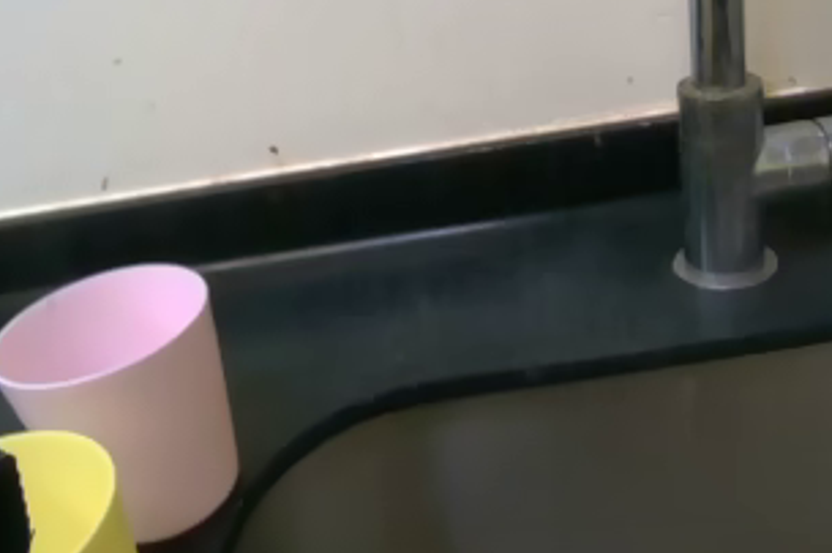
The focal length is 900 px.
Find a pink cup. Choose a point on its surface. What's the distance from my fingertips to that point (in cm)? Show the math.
Where the fingertips would meet: pixel (460, 521), depth ≈ 9.7 cm
Pink cup: pixel (129, 385), depth ≈ 29.9 cm
Ahead = object depth - fingertip depth = 29.9 - 9.7 = 20.2 cm
Right of the fingertips ≈ -11.0 cm
Down from the fingertips ≈ 2.6 cm
Straight-line distance = sqrt(ahead^2 + right^2 + down^2) = sqrt(20.2^2 + (-11.0)^2 + 2.6^2) = 23.1 cm
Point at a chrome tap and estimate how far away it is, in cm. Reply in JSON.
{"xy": [743, 164], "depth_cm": 39.4}
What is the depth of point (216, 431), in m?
0.335
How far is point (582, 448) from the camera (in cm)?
39.7
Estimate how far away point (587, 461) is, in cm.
39.9
